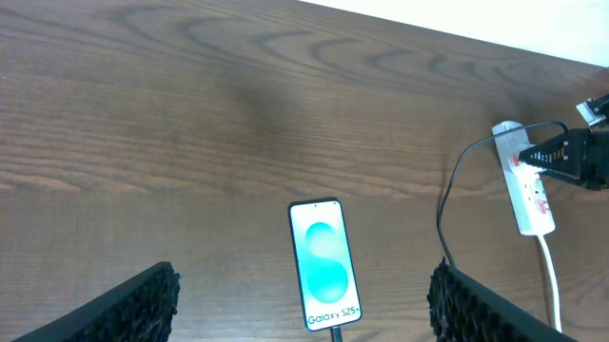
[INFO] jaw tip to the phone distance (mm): 317
